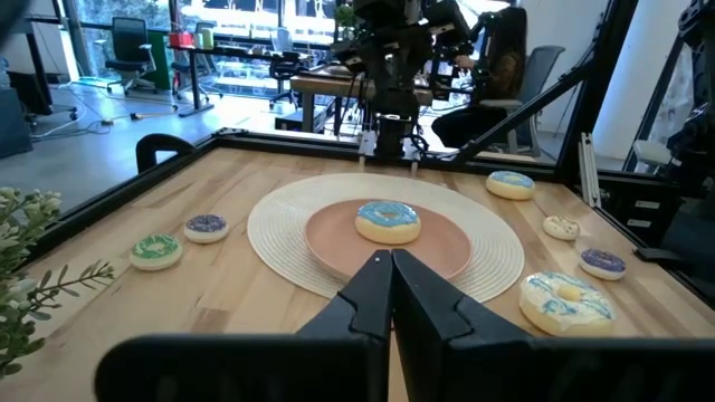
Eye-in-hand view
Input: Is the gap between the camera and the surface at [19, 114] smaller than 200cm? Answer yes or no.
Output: No.
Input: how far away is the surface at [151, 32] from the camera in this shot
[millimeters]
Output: 4133mm.
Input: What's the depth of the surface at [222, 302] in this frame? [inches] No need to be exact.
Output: 13in.
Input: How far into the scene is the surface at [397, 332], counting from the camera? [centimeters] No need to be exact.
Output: 9cm.
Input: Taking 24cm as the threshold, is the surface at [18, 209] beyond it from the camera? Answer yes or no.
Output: No.
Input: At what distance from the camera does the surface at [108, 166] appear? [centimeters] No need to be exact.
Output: 285cm.
